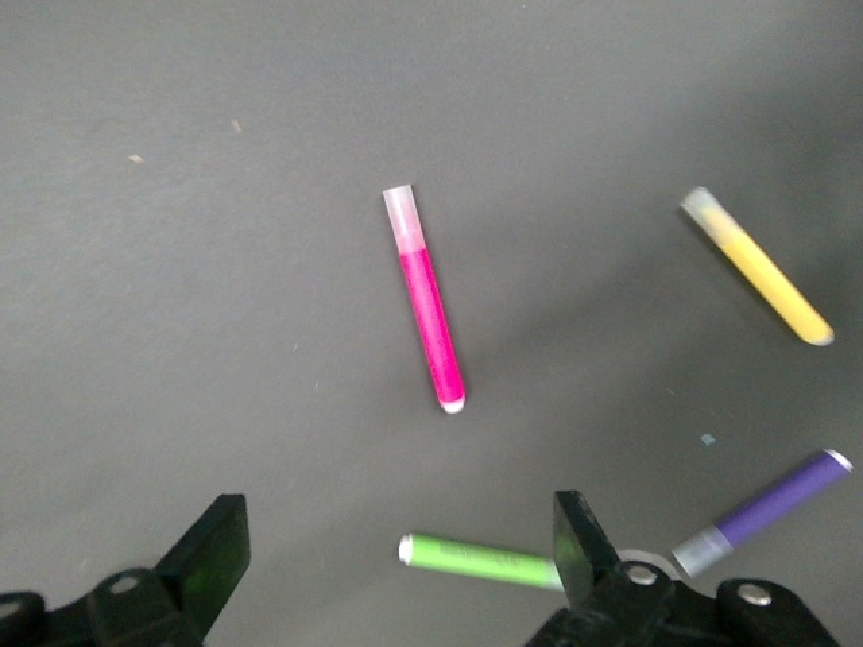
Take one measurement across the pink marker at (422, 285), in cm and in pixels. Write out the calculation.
True size ~ 13.4 cm
Edges: (396, 187), (455, 411)
Size in the image = sqrt((455 - 396)**2 + (411 - 187)**2) = 232 px
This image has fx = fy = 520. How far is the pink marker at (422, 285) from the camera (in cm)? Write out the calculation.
Depth = focal length * true size / size in the image = 520 * 13.4 / 232 = 30.0 cm
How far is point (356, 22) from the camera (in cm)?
26.9
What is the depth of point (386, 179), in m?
0.289
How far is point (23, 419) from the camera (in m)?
0.297
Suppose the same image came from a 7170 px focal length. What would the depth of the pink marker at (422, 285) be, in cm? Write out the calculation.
Depth = focal length * true size / size in the image = 7170 * 13.4 / 232 = 414.1 cm
